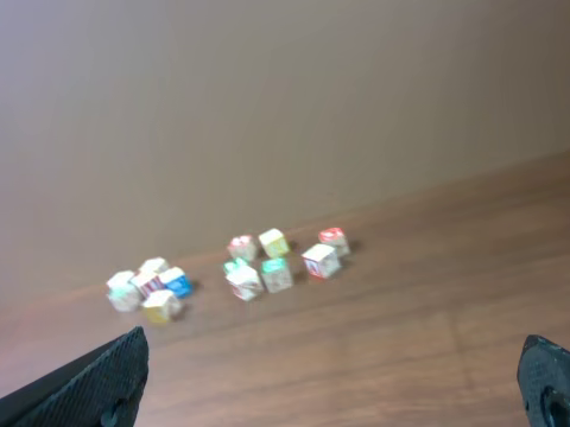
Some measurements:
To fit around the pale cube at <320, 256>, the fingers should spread 4.1 cm.
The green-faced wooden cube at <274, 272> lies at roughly 47.7 cm from the camera.
